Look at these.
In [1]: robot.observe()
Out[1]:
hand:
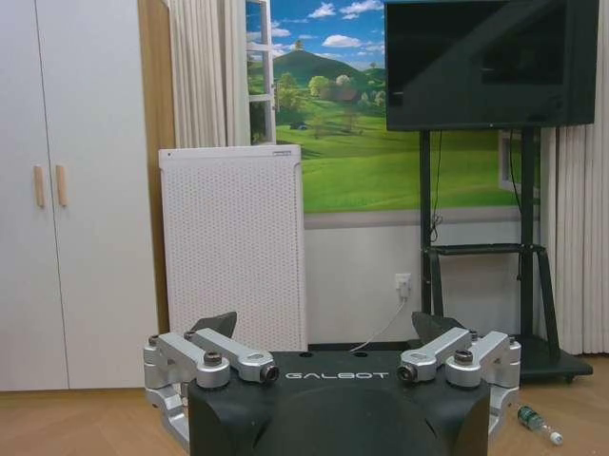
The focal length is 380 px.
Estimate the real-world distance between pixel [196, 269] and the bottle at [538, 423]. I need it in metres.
around 1.38 m

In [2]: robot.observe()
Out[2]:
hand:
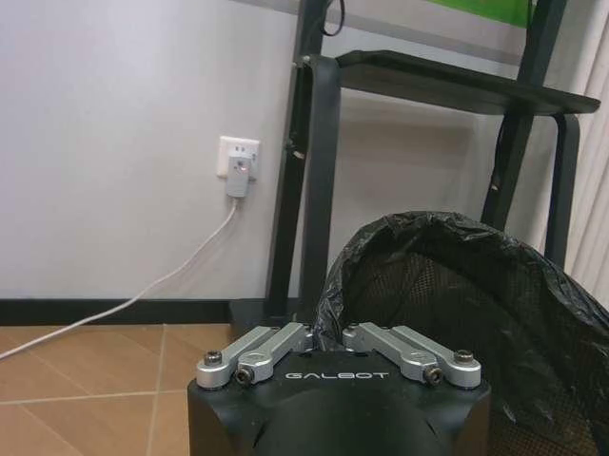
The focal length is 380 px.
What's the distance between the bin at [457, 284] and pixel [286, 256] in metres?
around 0.49 m

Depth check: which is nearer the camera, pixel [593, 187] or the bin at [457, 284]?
the bin at [457, 284]

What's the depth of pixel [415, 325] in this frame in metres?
around 0.28 m

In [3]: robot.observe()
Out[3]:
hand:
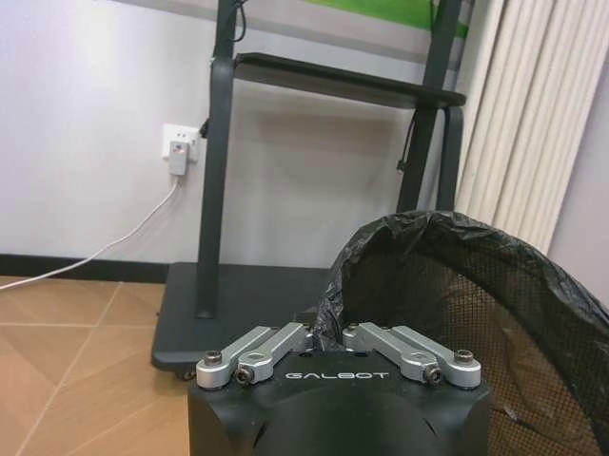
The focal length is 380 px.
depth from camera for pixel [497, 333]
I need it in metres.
around 0.27 m

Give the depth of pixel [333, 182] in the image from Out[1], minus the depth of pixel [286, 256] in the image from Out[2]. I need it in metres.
1.24 m

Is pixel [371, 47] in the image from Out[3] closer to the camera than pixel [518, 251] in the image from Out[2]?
no

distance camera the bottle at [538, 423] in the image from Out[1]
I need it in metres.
around 1.31 m

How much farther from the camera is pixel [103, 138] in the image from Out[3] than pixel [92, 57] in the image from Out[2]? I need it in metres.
0.24 m

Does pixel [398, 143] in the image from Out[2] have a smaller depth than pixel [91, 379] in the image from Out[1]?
yes

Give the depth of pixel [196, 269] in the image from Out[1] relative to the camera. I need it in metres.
around 1.50 m

